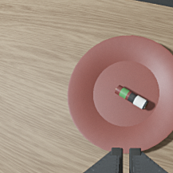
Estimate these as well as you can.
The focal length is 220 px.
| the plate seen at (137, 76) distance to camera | 0.327 m |
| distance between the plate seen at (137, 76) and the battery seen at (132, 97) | 0.039 m |
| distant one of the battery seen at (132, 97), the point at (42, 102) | the point at (42, 102) |
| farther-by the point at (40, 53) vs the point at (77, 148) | 0.065 m |
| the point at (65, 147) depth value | 0.344 m |
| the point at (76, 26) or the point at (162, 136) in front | the point at (162, 136) |
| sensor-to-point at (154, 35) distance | 0.338 m |
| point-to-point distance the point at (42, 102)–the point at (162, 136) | 0.204 m |
